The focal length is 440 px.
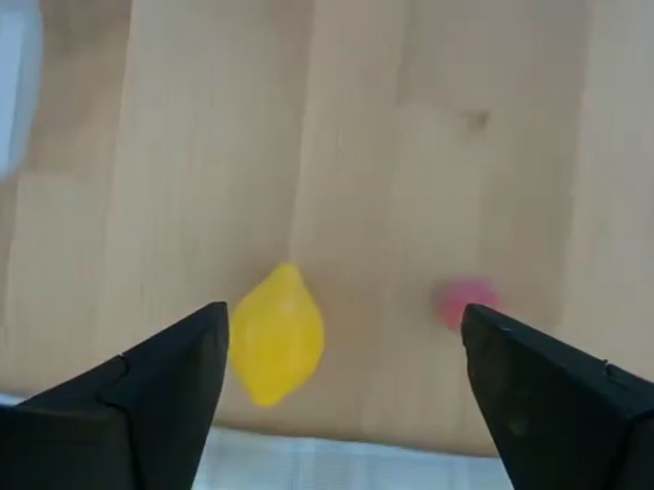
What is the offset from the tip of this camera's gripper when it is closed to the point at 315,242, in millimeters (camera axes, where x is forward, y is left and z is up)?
(110, 9, 21)

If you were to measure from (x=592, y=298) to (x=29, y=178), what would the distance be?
289 millimetres

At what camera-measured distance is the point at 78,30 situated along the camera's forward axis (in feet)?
0.697

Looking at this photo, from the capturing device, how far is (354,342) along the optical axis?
220 mm

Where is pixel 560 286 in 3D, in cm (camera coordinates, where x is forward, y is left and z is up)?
(22.9, -11.7, -2.1)

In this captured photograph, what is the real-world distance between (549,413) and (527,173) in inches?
7.07

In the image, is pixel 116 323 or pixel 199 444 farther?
pixel 116 323

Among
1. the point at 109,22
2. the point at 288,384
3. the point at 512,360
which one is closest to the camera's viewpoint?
the point at 512,360

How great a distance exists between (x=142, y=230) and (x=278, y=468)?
130mm

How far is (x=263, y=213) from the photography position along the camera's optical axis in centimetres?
21.8

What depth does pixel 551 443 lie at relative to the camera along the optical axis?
0.074m

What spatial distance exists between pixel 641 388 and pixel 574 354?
0.040 ft

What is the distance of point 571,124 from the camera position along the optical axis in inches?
9.12

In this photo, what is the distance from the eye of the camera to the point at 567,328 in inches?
9.02

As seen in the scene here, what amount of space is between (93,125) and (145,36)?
2.05 inches

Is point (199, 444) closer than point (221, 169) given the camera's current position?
Yes

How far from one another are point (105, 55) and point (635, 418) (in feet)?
0.806

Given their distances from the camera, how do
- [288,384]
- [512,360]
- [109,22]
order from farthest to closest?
[109,22], [288,384], [512,360]

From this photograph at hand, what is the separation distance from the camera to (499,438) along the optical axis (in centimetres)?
8.7

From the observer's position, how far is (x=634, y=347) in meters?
0.232

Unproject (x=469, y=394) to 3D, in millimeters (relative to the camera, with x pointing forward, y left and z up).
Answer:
(224, -71, -75)

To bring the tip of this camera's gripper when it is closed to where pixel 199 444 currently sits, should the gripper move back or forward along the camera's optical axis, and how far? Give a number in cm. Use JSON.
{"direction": "back", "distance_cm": 2.2}

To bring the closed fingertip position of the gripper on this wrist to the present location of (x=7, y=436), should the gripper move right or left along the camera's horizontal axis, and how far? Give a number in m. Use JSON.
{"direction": "left", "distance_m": 0.031}

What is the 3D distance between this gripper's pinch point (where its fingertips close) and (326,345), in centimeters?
11.3

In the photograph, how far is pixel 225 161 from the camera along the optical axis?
0.217m

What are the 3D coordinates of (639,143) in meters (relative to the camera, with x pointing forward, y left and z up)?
(0.234, -0.159, 0.052)
